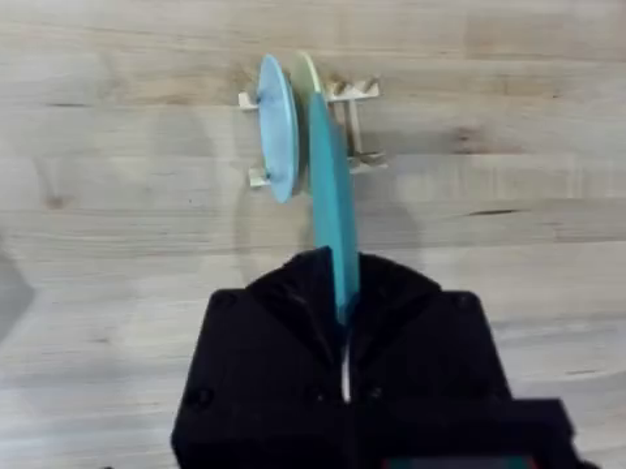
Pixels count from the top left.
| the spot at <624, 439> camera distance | 50.2 cm |
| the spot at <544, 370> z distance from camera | 48.6 cm |
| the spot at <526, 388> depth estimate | 48.7 cm |
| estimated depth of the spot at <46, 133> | 42.5 cm |
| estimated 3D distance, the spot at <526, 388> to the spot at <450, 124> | 28.4 cm |
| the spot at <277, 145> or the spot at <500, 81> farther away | The spot at <500, 81> |
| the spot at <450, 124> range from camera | 45.4 cm |
